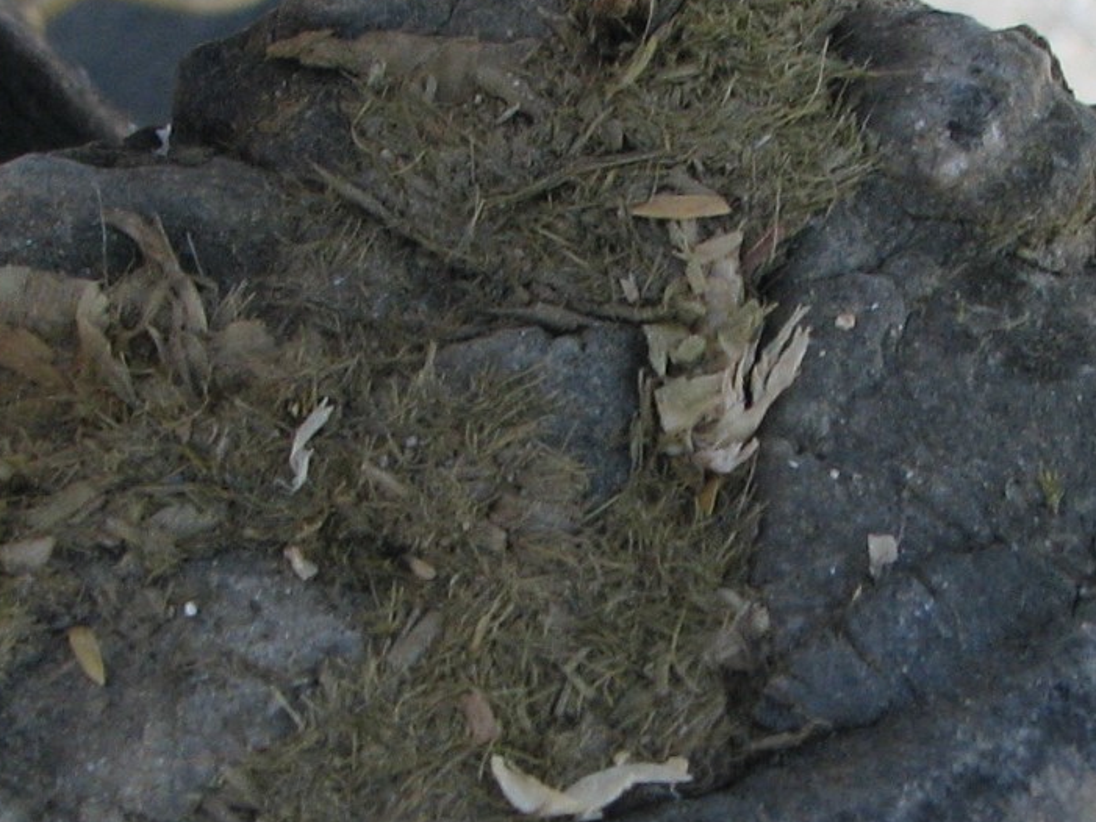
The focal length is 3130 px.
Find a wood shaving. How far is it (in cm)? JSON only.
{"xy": [583, 788], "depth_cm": 26.0}
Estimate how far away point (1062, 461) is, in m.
0.273
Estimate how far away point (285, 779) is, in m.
0.261
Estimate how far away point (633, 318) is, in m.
0.278
